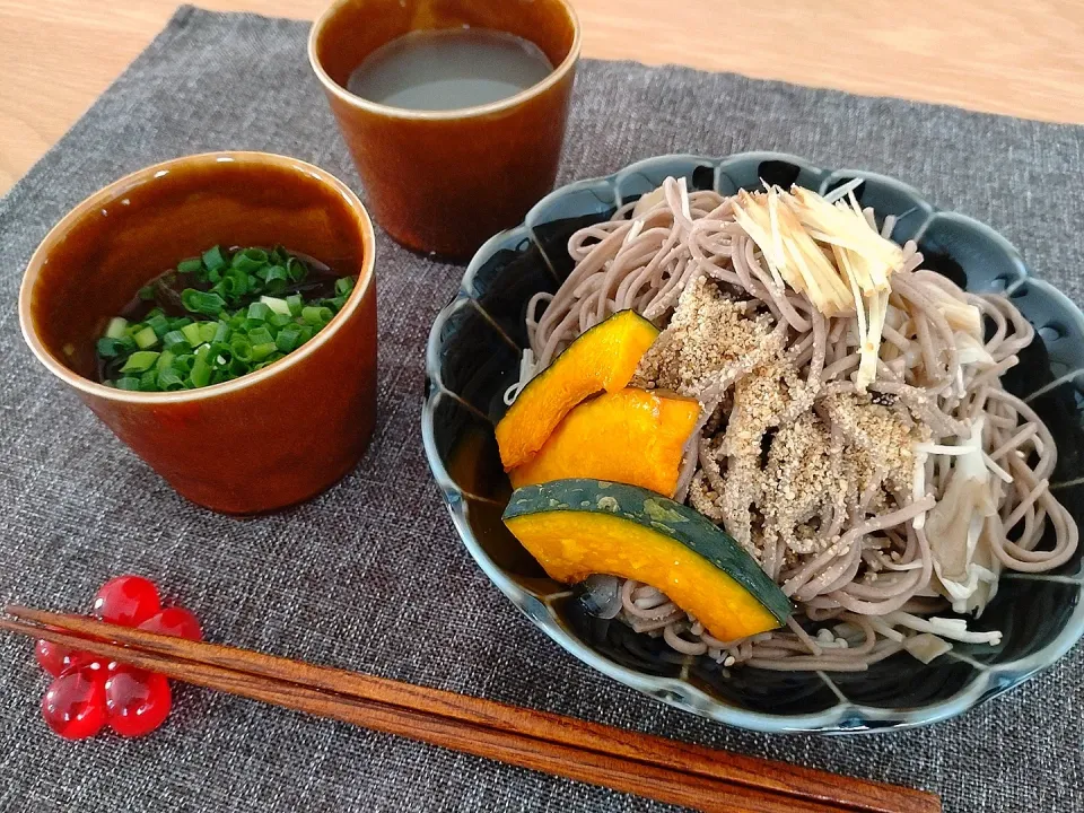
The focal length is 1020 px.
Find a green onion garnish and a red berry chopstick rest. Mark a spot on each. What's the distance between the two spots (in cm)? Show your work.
Green onion garnish: at (218, 321), depth ≈ 26.7 cm
Red berry chopstick rest: at (111, 680), depth ≈ 24.0 cm
Offset in the image plane ≈ 8.8 cm
Depth offset = 26.7 - 24.0 = 2.7 cm
Straight-line distance = √(offset in the image plane² + depth offset²) = √(8.8² + 2.7²) = 9.2 cm
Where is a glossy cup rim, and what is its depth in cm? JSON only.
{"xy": [215, 387], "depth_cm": 22.3}
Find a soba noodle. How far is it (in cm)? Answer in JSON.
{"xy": [822, 409], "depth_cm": 24.9}
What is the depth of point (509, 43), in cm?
32.3
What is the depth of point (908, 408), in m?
0.24
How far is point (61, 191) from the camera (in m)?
0.36
